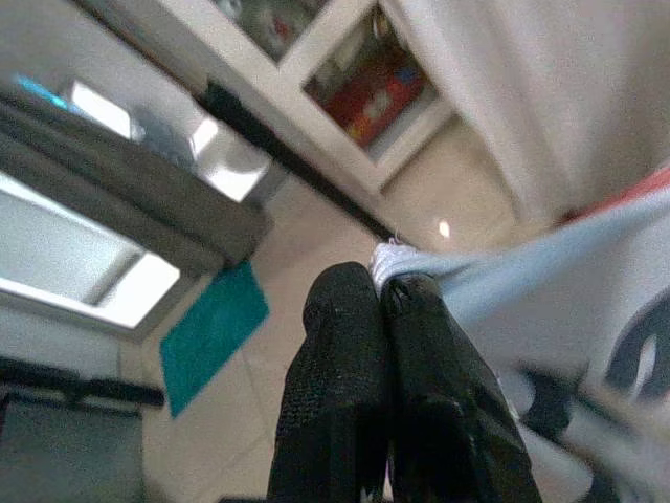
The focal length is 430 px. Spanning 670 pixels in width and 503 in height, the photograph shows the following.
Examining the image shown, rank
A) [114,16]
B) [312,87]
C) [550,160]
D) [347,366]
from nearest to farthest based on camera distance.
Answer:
[347,366], [114,16], [550,160], [312,87]

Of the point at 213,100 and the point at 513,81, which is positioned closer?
the point at 213,100

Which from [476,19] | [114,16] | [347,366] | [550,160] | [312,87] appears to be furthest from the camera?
[312,87]

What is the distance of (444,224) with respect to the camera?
1028 millimetres

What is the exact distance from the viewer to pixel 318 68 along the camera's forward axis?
2.981ft

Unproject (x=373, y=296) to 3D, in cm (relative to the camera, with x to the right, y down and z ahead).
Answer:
(0.7, 0.8, 8.0)

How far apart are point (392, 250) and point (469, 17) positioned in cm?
51.0

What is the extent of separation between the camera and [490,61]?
54.5cm

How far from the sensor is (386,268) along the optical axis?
0.313 feet

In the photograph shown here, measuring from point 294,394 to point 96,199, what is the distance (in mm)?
1190

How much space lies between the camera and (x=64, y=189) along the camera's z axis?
1.035 meters

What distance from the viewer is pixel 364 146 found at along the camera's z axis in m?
1.153

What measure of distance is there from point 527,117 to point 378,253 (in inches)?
24.66

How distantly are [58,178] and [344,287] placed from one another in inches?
45.86

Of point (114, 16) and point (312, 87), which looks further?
point (312, 87)

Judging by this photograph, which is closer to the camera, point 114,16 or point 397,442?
point 397,442

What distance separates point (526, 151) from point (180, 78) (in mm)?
562

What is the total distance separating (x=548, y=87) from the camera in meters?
0.564

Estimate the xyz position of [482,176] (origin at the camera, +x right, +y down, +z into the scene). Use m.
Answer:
(0.346, -0.180, 1.011)

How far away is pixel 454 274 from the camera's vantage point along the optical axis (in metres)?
0.094

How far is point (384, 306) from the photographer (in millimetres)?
79

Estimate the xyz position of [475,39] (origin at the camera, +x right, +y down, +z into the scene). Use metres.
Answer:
(0.171, -0.262, 0.520)

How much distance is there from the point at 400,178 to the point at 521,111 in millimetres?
564
